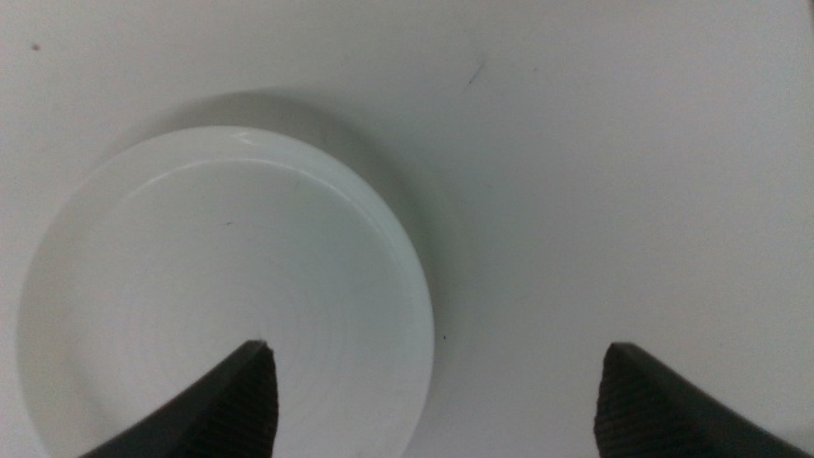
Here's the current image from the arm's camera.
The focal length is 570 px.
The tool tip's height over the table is 133 mm.
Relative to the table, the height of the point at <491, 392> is 0 mm.
